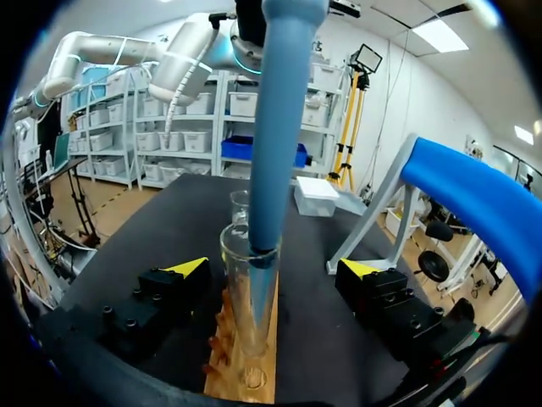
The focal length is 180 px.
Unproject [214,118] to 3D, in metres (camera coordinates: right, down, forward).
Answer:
(-0.596, -0.793, 1.578)

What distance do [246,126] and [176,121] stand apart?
978 millimetres

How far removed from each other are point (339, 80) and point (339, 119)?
0.417 meters

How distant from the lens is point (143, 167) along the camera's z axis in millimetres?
1919

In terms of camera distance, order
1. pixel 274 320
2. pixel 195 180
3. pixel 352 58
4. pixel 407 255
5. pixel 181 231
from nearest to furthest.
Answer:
pixel 274 320 < pixel 181 231 < pixel 195 180 < pixel 352 58 < pixel 407 255

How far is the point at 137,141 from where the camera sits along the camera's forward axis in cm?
165.8

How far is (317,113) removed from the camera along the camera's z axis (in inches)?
58.75

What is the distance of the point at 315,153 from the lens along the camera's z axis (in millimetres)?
2206

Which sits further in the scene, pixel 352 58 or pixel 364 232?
pixel 352 58

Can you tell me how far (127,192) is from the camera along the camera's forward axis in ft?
6.018

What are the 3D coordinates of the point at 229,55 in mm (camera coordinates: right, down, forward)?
(-74, -235, 219)

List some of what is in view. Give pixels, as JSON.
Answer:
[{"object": "test tube", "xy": [251, 292]}]

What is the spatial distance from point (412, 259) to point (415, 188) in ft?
6.049

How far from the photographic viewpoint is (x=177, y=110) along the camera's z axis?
1.588 m

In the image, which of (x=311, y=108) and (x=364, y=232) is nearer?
(x=364, y=232)

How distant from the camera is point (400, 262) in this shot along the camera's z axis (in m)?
0.327

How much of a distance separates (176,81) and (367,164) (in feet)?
8.336

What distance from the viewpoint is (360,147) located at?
2161 millimetres
